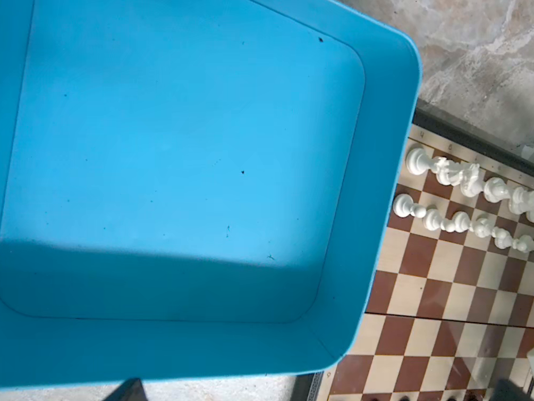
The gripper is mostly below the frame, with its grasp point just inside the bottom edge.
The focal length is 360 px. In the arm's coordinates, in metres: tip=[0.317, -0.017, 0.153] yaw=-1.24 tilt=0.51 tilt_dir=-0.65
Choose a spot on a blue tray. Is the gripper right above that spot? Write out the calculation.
Blue tray: pixel (192, 105)
Spot straight below the gripper: (215, 236)
Gap right in the image ≈ -0.009 m
Gap up in the image ≈ 0.074 m
Image right, in the arm's axes = (cos(yaw), sin(yaw)) = (cos(-1.24), sin(-1.24)) = (0.325, -0.946)
Image up, in the arm's axes = (-sin(yaw), cos(yaw)) = (0.946, 0.325)
Move = gap right × image right + gap up × image up = -0.009 × (0.325, -0.946) + 0.074 × (0.946, 0.325) = (0.067, 0.033) m
New position = tip + move = (0.317, -0.017) + (0.067, 0.033) = (0.384, 0.016) m
Length of the move = √(0.067² + 0.033²) = 0.075 m
Lined up (within 0.02 m)? 0.075 ≥ 0.02, so no
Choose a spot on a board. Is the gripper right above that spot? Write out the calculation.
Board: pixel (464, 299)
Spot straight below the gripper: (215, 236)
Gap right in the image ≈ 0.207 m
Gap up in the image ≈ -0.081 m
Image right, in the arm's axes = (cos(yaw), sin(yaw)) = (cos(-1.24), sin(-1.24)) = (0.325, -0.946)
Image up, in the arm's axes = (-sin(yaw), cos(yaw)) = (0.946, 0.325)
Move = gap right × image right + gap up × image up = 0.207 × (0.325, -0.946) + (-0.081) × (0.946, 0.325) = (-0.009, -0.222) m
New position = tip + move = (0.317, -0.017) + (-0.009, -0.222) = (0.308, -0.239) m
Length of the move = √((-0.009)² + (-0.222)²) = 0.222 m
Lined up (within 0.02 m)? 0.222 ≥ 0.02, so no
